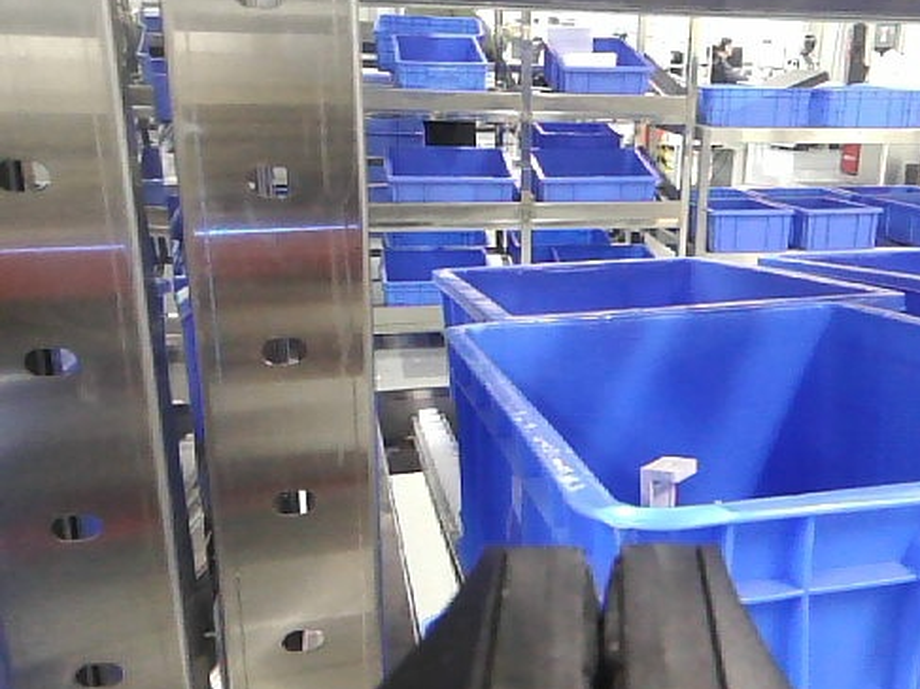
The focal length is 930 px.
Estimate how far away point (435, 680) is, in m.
0.086
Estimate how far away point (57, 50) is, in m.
0.224
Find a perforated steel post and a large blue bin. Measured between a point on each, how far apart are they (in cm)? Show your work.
Perforated steel post: at (265, 308), depth ≈ 26.3 cm
Large blue bin: at (909, 497), depth ≈ 29.3 cm
Gap across the image ≈ 19.9 cm
Depth gap = 29.3 - 26.3 = 3.0 cm
Distance = sqrt(gap across the image^2 + depth gap^2) = sqrt(19.9^2 + 3.0^2) = 20.1 cm
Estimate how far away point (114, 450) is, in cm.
25.2
